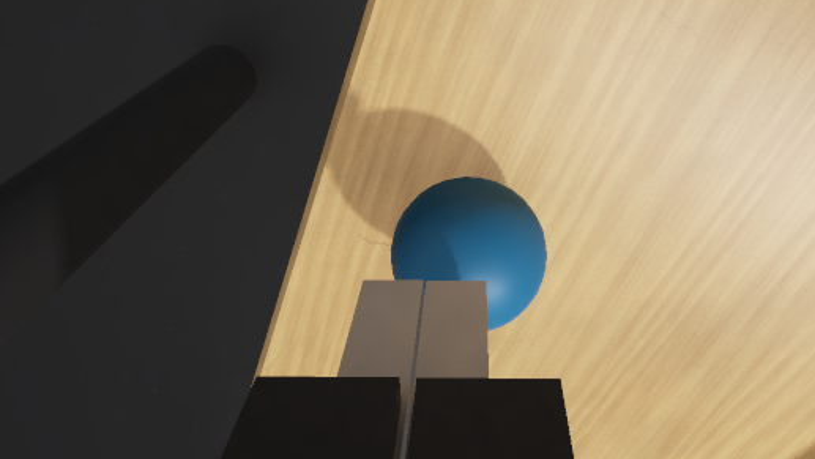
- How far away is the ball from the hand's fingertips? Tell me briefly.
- Around 19 millimeters, I'd say.
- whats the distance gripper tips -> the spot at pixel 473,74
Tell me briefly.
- It's 62 millimeters.
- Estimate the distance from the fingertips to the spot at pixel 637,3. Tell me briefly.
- 88 millimeters in a straight line.
